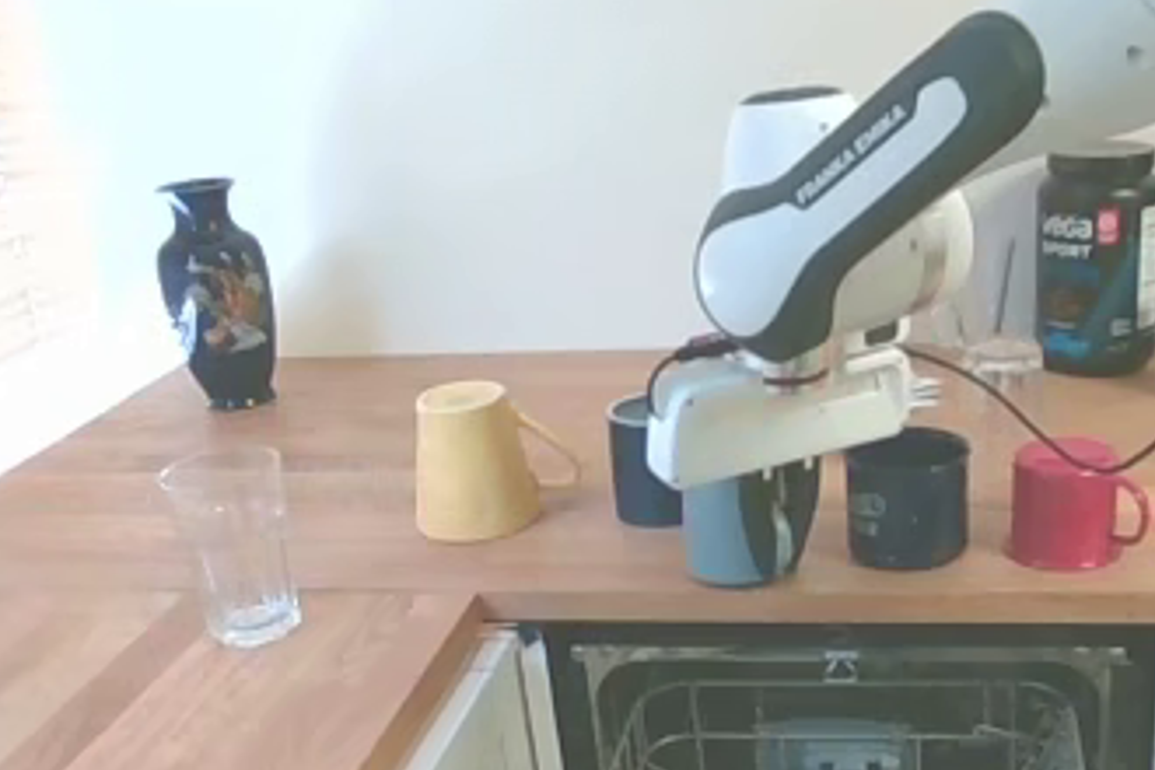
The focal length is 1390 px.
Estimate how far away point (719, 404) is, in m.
0.93
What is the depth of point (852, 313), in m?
0.79
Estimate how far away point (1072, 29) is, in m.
0.64
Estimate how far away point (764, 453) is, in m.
0.97
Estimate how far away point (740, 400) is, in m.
0.94
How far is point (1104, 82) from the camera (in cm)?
64.3
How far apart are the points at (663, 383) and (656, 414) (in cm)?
2.3
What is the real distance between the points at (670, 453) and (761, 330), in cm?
17.2
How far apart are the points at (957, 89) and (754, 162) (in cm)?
22.3
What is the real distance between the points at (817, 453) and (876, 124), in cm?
34.2
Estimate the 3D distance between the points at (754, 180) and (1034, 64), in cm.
25.6
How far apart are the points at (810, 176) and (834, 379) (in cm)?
26.1
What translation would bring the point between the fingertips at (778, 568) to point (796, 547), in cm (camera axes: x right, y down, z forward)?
1.2, -1.6, -1.5
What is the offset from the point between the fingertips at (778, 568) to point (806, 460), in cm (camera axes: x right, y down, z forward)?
1.8, -8.0, -4.5
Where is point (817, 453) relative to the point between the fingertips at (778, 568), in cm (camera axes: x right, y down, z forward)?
2.5, -8.5, -4.3
